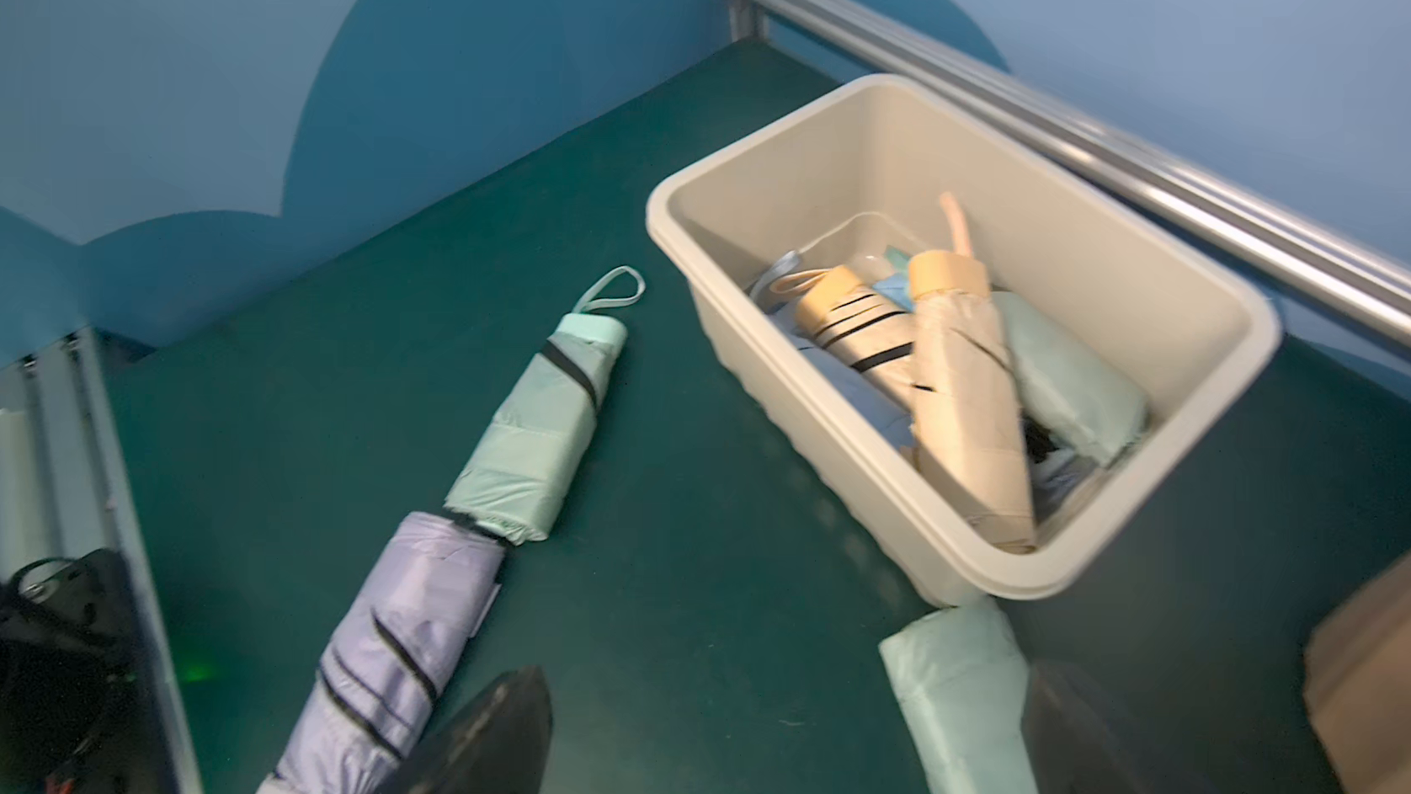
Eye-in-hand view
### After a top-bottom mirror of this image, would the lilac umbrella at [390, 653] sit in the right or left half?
Left.

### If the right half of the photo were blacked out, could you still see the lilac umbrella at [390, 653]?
Yes.

